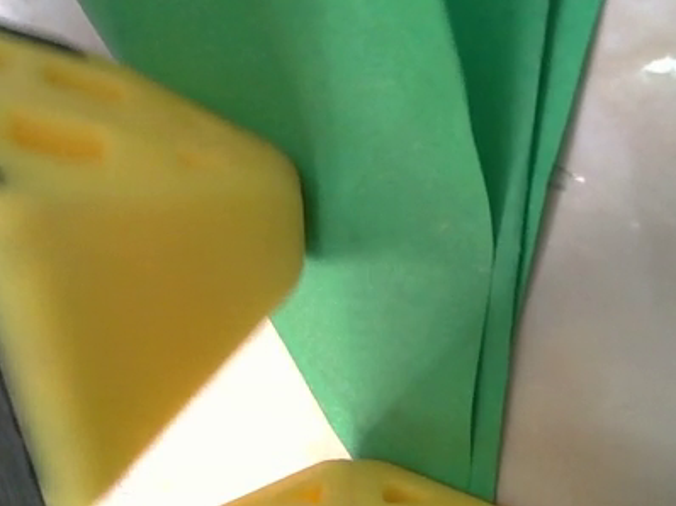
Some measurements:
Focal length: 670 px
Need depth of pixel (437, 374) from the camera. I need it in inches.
~3 inches
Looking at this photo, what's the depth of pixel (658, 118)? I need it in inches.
~2 inches
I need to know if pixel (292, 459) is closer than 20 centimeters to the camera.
Yes
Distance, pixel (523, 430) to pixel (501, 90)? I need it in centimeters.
~4 centimeters
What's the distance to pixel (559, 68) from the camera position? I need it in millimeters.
~58 millimeters
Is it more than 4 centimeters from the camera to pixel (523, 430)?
Yes
